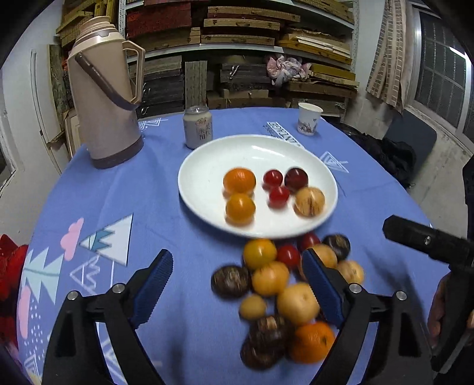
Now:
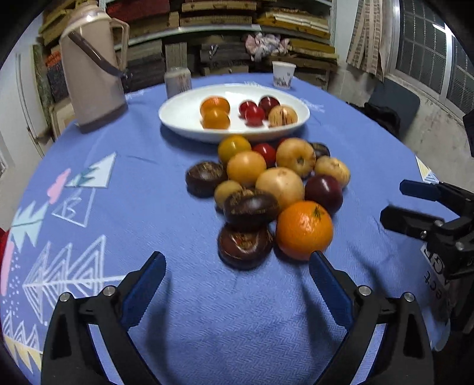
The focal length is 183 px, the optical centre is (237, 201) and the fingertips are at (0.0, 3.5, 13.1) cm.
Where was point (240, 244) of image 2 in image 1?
[261, 358]
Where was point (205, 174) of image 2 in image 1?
[231, 284]
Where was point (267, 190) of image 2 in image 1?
[287, 313]
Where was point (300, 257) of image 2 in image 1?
[304, 361]
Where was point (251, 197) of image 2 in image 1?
[274, 330]
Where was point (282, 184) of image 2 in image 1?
[301, 308]
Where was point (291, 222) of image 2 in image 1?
[303, 338]
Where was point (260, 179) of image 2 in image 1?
[282, 297]
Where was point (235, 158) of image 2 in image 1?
[261, 273]
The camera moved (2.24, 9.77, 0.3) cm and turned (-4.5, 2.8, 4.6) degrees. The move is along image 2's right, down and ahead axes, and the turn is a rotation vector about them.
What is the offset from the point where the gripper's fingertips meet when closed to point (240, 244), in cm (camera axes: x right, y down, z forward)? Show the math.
Match in image 1: (261, 358)
Lens distortion: too large to triangulate
Depth ≈ 12.6 cm
Right of the camera = (x - centre x) * depth / focal length = (240 - 237) * 12.6 / 183 = 0.2 cm
Down from the camera = (y - centre y) * depth / focal length = (244 - 201) * 12.6 / 183 = 3.0 cm
Offset = (right, down, depth) - fingertips = (0.2, 3.0, 12.6) - (0.0, 3.5, 13.1) = (0.2, -0.5, -0.5) cm
Between the fingers? yes
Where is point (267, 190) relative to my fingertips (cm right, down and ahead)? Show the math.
Match in image 1: (287, 313)
Lens distortion: too large to triangulate
Depth ≈ 15.0 cm
Right of the camera = (x - centre x) * depth / focal length = (267 - 237) * 15.0 / 183 = 2.5 cm
Down from the camera = (y - centre y) * depth / focal length = (190 - 201) * 15.0 / 183 = -0.9 cm
Offset = (right, down, depth) - fingertips = (2.5, -0.9, 15.0) - (0.0, 3.5, 13.1) = (2.5, -4.4, 1.9) cm
Between the fingers? no
